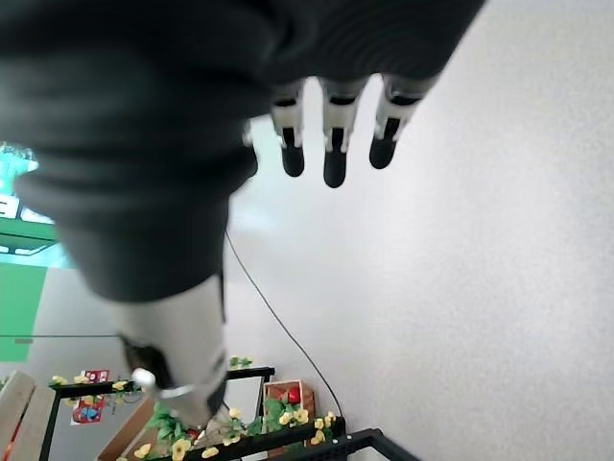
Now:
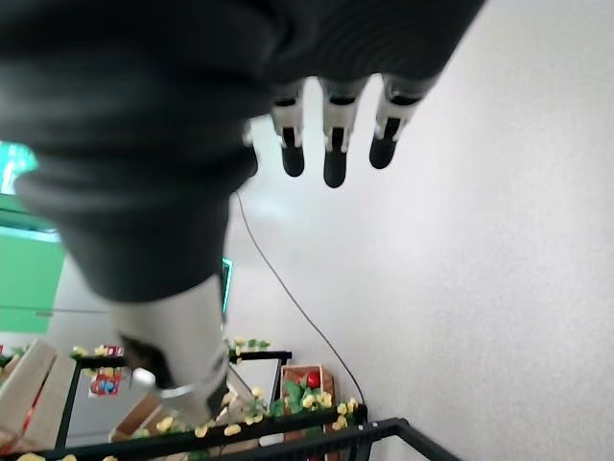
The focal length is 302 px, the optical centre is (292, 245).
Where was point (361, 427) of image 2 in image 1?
[335, 441]
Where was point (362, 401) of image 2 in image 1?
[340, 414]
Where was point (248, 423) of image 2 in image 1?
[226, 444]
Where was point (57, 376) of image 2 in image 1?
[36, 408]
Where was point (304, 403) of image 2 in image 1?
[281, 421]
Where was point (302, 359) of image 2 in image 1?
[283, 375]
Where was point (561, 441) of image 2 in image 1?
[514, 443]
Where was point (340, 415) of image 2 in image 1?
[317, 430]
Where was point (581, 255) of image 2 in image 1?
[522, 269]
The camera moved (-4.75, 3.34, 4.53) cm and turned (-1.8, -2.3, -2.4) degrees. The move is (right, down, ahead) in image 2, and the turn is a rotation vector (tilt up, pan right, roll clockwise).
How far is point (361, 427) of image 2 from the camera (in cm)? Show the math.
In image 1: (335, 441)
Lens distortion: small
Without the rotation = (335, 441) rotated by (1.8, 2.3, 2.4) degrees = (339, 431)
Disparity in x = 339 - 361 = -22 px
Pixels from centre = 339 - 292 = 47 px
Depth = (focal length * move right - pixels from centre * move ahead) / disparity = (302 * (-4.75) - 47 * 4.53) / (-22) = (-1434.5 - 212.91) / (-22) = -1647.41 / (-22) = 74.9 cm
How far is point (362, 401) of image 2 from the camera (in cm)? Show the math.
In image 1: (340, 414)
Lens distortion: small
Without the rotation = (340, 414) rotated by (1.8, 2.3, 2.4) degrees = (345, 405)
Disparity in x = 345 - 362 = -17 px
Pixels from centre = 345 - 292 = 53 px
Depth = (focal length * move right - pixels from centre * move ahead) / disparity = (302 * (-4.75) - 53 * 4.53) / (-17) = (-1434.5 - 240.09) / (-17) = -1674.59 / (-17) = 98.5 cm
